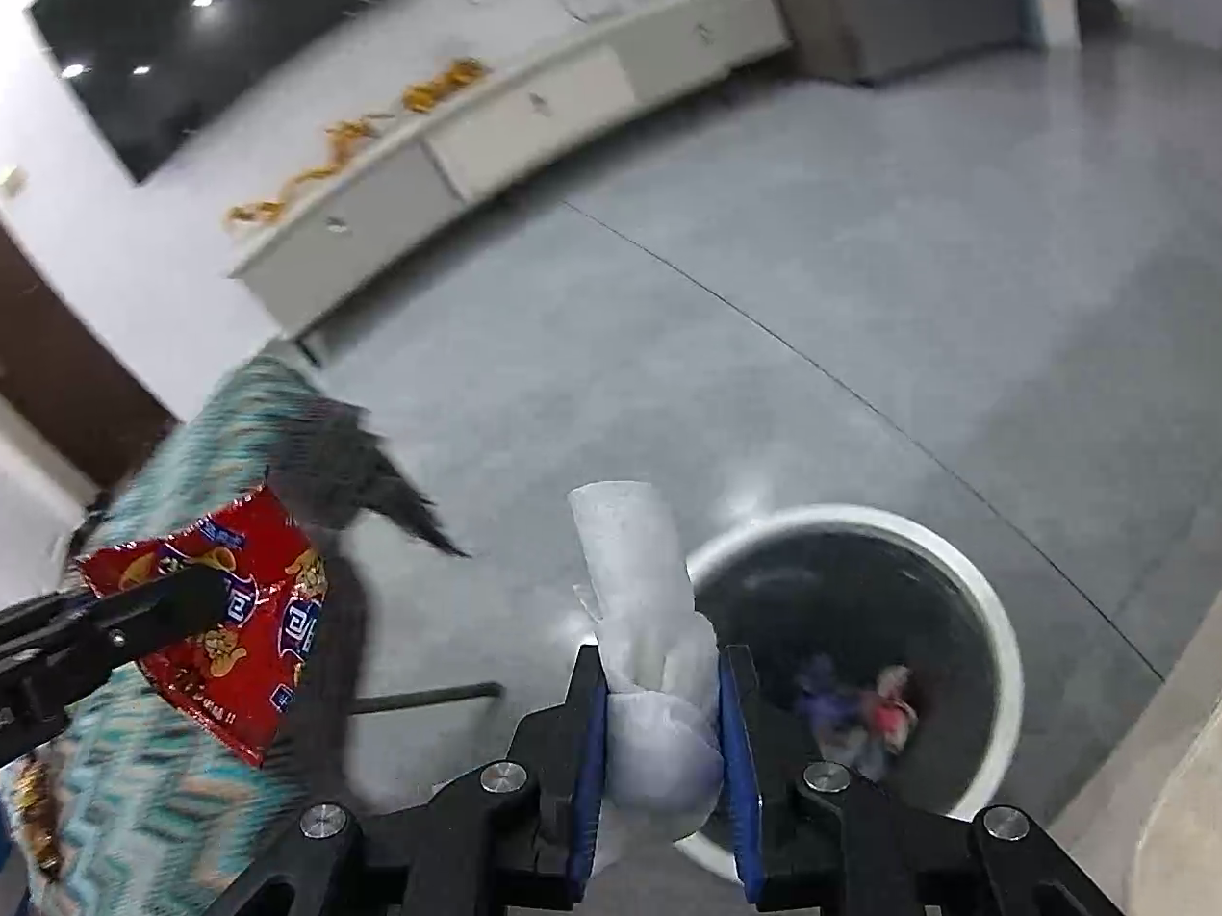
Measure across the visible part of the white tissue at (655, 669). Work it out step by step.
True size ≈ 2.1 cm
Edges: (605, 674), (717, 665)
Size in pixels = √((717 - 605)² + (674 - 665)²) = 112 px
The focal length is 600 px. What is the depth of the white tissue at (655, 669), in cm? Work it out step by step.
Distance = focal length · true size / size in pixels = 600 · 2.1 / 112 = 11.2 cm
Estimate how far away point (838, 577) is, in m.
0.425
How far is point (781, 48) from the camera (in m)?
1.474
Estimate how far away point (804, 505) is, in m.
0.709
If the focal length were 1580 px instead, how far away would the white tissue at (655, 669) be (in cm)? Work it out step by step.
Distance = focal length · true size / size in pixels = 1580 · 2.1 / 112 = 29.6 cm
